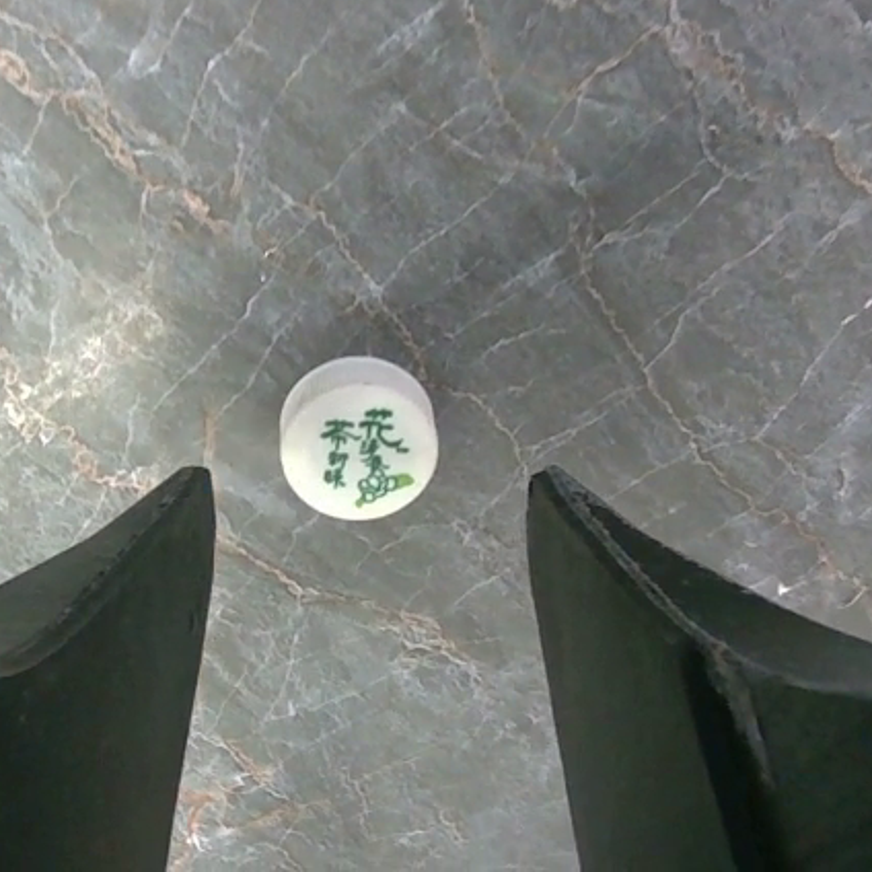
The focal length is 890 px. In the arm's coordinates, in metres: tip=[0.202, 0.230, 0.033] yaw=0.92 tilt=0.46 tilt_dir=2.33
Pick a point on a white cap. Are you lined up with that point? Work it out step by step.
White cap: pixel (356, 410)
Going straight down, the gripper lands at: (365, 441)
Error right in the picture: about -0.002 m
Error up in the picture: about 0.006 m
Picture right, in the arm's axes = (cos(yaw), sin(yaw)) = (cos(0.92), sin(0.92)) = (0.606, 0.796)
Picture up, in the arm's axes = (-sin(yaw), cos(yaw)) = (-0.796, 0.606)
Move = error right * picture right + error up * picture up = -0.002 * (0.606, 0.796) + 0.006 * (-0.796, 0.606) = (-0.006, 0.002) m
New position = tip + move = (0.202, 0.230) + (-0.006, 0.002) = (0.196, 0.232) m
Length of the move = sqrt((-0.006)^2 + 0.002^2) = 0.006 m
Lined up (within 0.02 m)? 0.006 < 0.02, so yes
